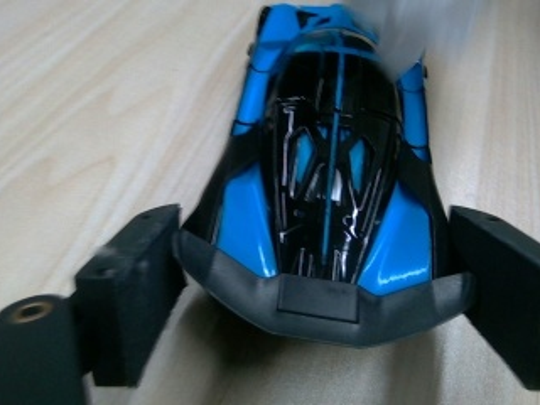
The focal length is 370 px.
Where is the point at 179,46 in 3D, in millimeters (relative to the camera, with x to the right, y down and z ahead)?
(-42, -74, 173)

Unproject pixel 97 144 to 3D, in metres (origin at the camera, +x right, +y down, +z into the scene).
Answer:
(-0.066, -0.022, 0.142)

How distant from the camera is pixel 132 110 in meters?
0.151

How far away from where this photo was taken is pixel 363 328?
0.073 meters

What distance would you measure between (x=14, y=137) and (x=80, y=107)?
0.087ft

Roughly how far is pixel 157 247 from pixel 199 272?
0.47 inches

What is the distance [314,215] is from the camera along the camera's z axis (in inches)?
3.17

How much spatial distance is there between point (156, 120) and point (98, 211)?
44mm

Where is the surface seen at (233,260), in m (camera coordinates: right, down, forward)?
(-0.007, 0.011, 0.071)

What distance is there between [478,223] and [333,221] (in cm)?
3.1

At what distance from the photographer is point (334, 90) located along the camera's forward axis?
0.096 meters

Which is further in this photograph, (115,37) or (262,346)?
(115,37)

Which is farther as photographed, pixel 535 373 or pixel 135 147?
pixel 135 147

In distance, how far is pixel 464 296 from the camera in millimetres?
70

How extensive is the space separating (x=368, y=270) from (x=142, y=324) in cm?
4.6

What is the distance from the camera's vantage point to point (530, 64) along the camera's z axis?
17.0cm

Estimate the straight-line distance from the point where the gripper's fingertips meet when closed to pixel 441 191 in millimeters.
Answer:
54

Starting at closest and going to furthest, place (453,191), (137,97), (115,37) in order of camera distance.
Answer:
(453,191) < (137,97) < (115,37)

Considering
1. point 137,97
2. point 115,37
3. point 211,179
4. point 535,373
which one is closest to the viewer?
point 535,373

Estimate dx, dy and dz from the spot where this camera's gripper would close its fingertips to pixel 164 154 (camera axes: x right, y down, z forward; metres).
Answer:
(-0.052, -0.026, 0.026)

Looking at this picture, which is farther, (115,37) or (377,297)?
(115,37)

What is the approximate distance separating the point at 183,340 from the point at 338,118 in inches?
2.92

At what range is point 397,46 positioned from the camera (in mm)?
107

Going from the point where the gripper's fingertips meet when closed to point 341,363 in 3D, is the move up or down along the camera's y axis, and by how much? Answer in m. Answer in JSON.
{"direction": "down", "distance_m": 0.037}

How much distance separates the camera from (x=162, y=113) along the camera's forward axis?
5.92 inches

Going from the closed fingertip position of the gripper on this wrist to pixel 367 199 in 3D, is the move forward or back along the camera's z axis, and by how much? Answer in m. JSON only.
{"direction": "back", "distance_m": 0.030}

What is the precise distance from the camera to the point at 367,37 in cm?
11.1
